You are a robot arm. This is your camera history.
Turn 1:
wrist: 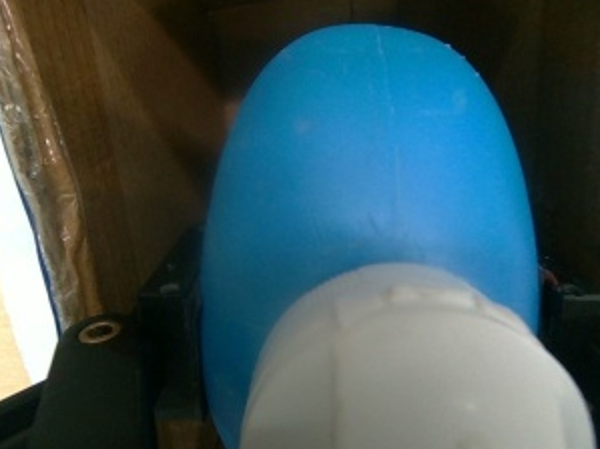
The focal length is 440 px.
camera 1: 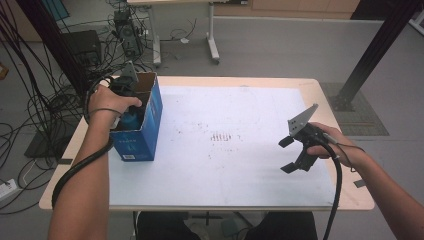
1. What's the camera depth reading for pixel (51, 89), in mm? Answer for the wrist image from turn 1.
Maybe 73 millimetres.
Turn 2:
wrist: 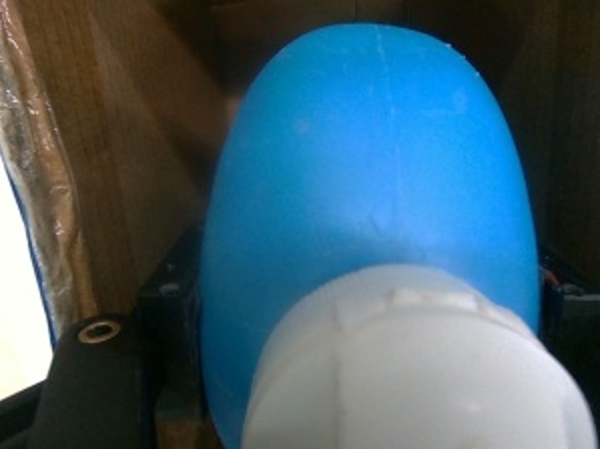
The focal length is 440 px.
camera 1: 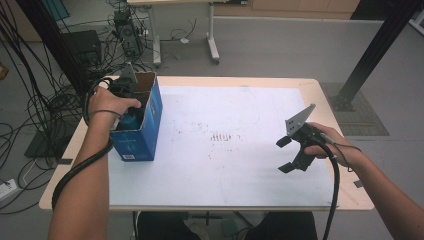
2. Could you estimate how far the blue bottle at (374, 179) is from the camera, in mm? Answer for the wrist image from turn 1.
69 millimetres.
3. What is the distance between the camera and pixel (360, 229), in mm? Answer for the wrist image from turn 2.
The camera is 69 millimetres from pixel (360, 229).
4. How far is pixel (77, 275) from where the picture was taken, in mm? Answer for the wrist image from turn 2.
Roughly 64 millimetres from the viewpoint.
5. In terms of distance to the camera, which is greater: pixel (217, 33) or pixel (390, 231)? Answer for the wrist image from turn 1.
That's pixel (217, 33).
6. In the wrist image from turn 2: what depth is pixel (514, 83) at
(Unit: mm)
Depth: 107 millimetres.
